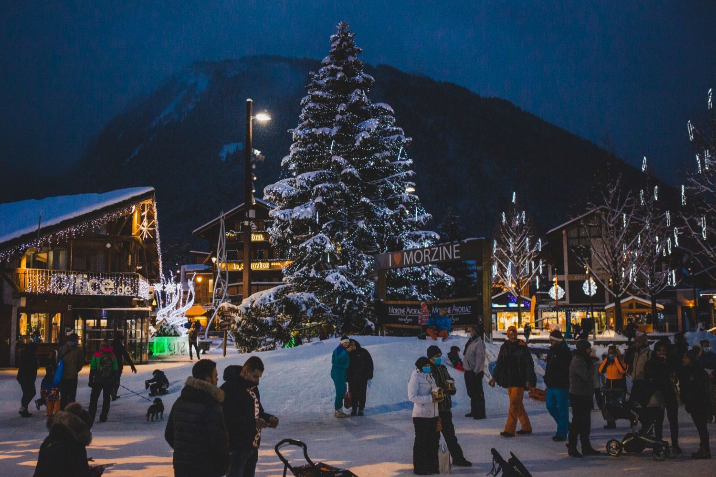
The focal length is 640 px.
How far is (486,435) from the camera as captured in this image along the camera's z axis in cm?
1099

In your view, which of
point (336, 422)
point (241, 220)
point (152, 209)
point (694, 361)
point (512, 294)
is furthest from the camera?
point (241, 220)

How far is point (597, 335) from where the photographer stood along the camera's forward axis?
1644 inches

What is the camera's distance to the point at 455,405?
48.9 feet

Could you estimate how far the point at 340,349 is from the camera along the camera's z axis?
1355 cm

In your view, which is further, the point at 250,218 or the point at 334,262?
the point at 334,262

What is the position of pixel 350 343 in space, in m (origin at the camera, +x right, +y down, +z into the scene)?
(-0.16, 2.20, 13.55)

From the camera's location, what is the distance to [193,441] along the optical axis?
196 inches

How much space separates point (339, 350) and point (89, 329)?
1863cm

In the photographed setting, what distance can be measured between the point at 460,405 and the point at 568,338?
25.5 meters

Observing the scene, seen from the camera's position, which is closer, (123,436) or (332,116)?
(123,436)

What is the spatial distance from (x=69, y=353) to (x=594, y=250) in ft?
125

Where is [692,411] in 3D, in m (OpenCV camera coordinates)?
(4.78, 2.47, 9.22)

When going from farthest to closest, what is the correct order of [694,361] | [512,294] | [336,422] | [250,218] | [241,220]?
1. [241,220]
2. [512,294]
3. [250,218]
4. [336,422]
5. [694,361]

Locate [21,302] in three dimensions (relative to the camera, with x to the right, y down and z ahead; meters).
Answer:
(-13.79, 2.63, 26.42)

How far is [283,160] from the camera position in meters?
27.7

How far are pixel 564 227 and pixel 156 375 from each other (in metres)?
48.8

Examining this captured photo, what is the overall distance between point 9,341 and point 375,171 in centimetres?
1671

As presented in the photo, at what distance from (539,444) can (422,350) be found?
7.59 meters

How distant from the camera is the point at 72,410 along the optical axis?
467cm

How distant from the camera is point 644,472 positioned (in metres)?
8.21

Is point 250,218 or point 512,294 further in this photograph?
point 512,294

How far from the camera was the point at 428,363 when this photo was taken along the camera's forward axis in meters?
8.30
